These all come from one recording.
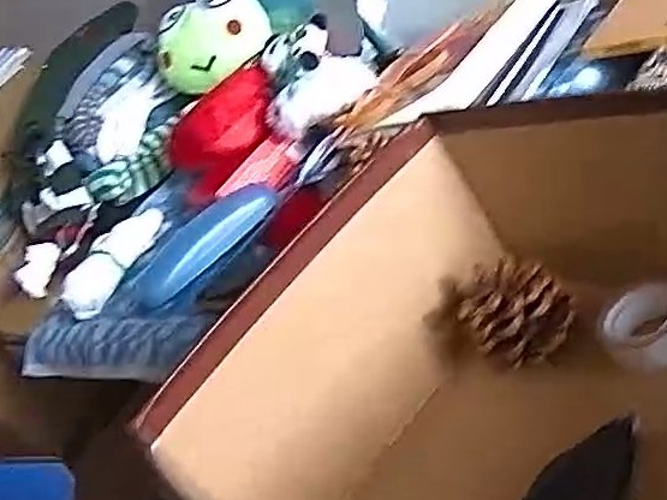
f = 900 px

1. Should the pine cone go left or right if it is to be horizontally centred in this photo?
left
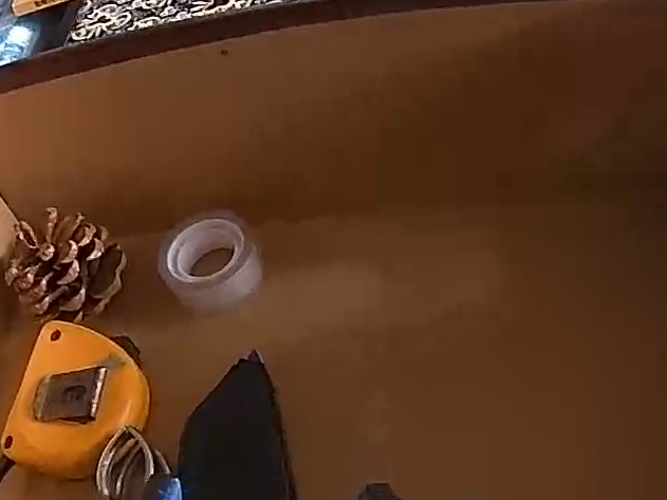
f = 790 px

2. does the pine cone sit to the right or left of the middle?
left
